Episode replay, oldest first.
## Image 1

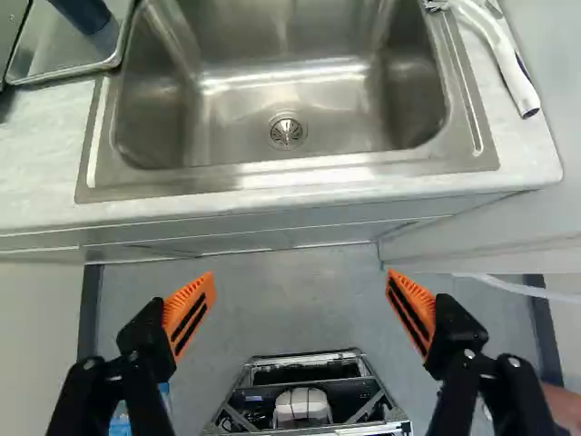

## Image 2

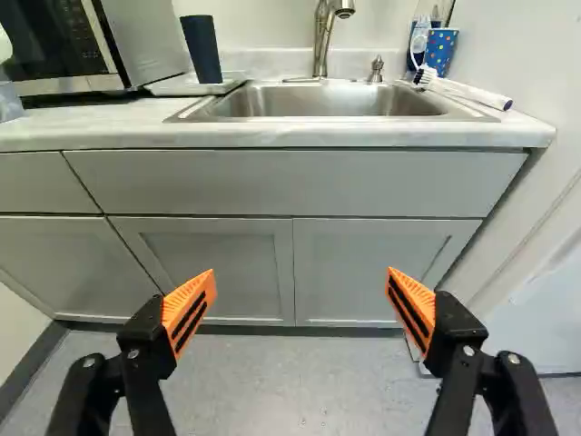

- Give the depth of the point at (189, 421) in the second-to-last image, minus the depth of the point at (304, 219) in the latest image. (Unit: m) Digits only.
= 0.478
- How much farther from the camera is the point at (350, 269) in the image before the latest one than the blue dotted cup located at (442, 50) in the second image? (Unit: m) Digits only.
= 0.466
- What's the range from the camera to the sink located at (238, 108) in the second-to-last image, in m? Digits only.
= 0.554
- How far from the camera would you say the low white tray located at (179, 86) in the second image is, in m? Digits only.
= 0.567
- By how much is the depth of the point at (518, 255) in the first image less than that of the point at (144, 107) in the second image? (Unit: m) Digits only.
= 0.126
